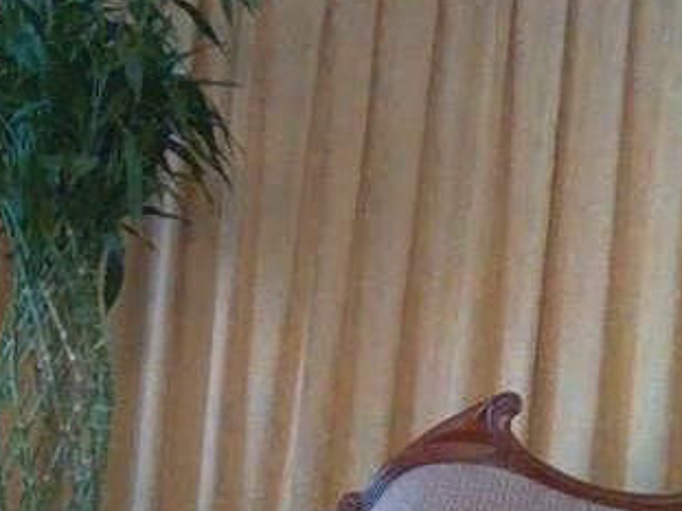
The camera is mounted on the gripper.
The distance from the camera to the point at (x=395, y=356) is 8.0 ft.
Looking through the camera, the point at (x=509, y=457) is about 6.0 ft away.
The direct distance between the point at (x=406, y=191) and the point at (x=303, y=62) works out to 1.6 ft.
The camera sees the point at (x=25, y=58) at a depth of 6.0 ft.
